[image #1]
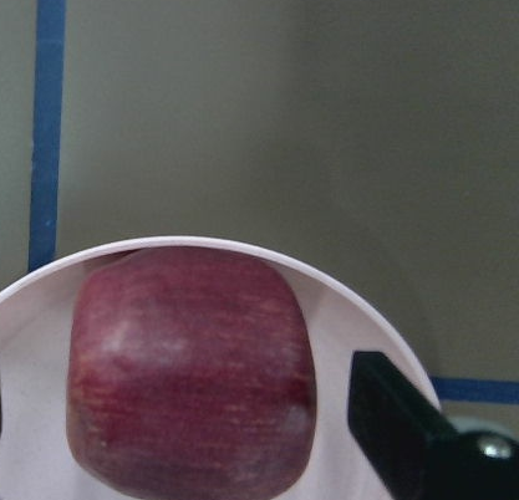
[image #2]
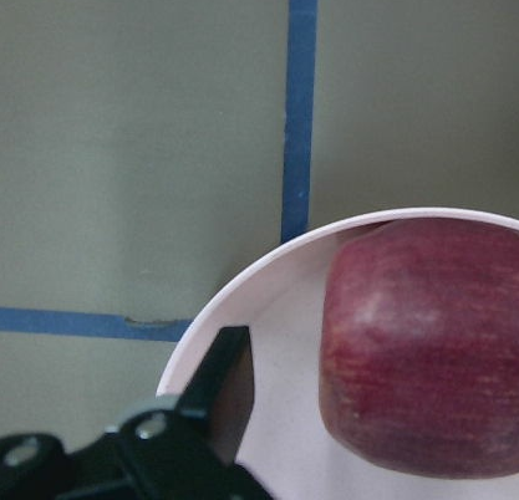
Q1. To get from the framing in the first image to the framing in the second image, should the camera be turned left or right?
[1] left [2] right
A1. [1]

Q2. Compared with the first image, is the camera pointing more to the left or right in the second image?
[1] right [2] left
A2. [2]

